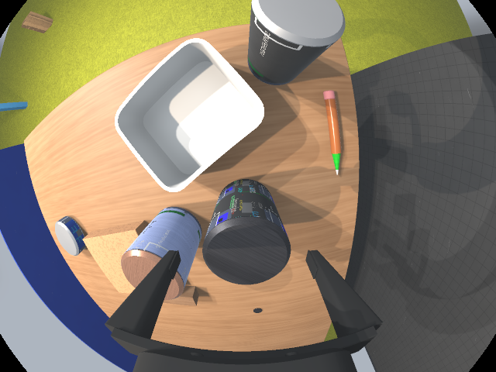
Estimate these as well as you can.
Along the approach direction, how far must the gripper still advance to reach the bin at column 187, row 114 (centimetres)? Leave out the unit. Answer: 12
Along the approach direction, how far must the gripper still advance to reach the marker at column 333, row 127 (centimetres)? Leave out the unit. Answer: 11
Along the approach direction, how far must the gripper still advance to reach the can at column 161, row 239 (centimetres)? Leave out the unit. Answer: 4
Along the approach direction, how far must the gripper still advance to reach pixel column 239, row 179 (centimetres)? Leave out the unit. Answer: 12
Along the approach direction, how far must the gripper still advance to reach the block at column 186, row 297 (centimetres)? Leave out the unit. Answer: 9
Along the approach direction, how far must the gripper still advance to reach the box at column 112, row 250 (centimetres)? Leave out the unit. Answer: 9
